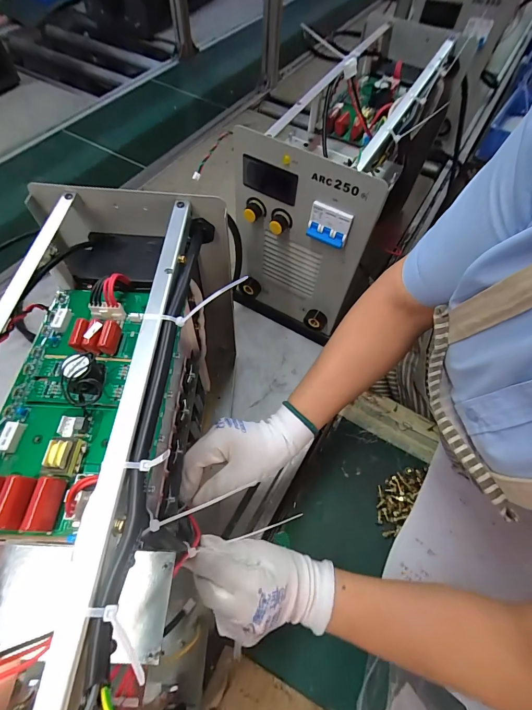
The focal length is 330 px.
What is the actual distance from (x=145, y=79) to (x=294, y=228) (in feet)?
3.391

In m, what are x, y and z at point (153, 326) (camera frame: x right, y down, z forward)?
(-0.087, -0.022, 0.255)

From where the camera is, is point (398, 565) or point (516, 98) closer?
point (398, 565)

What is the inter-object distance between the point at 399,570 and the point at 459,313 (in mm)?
336

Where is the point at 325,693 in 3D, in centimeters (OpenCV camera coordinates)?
(6.7, 38.5, 37.8)

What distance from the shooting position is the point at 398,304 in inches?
13.59

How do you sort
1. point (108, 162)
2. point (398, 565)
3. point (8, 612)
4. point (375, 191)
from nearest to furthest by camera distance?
point (8, 612)
point (375, 191)
point (398, 565)
point (108, 162)

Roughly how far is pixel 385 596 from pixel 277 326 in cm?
43.7

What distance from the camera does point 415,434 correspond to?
0.529 metres

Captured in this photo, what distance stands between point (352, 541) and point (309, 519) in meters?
0.063

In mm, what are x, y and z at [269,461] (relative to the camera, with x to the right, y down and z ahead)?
(4, 113, 350)

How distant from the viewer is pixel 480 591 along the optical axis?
1.490ft

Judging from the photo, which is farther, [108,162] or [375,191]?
[108,162]

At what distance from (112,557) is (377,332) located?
296mm

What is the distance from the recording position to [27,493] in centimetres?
22.8

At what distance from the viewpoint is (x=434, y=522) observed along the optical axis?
45.1 centimetres

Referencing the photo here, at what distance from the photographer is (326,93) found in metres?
0.469

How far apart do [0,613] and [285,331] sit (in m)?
0.508

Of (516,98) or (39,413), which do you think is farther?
(516,98)

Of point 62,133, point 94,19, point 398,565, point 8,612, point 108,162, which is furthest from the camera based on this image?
point 94,19

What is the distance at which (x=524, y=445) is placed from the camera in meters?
0.251

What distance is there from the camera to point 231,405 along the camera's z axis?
547mm

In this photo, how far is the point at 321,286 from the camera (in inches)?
20.78
